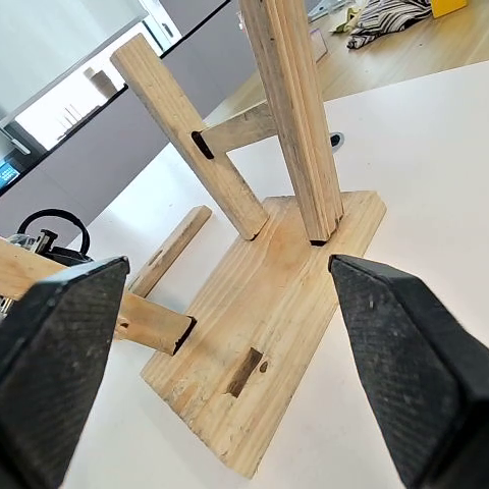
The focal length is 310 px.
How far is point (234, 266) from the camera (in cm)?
30.4
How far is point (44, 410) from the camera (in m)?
0.061
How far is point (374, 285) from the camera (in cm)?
7.3
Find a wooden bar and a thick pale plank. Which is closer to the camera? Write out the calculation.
Wooden bar: at (275, 22), depth ≈ 15.3 cm
Thick pale plank: at (264, 308), depth ≈ 24.5 cm
Compare the depths: 15.3 < 24.5
Closer to the camera: wooden bar
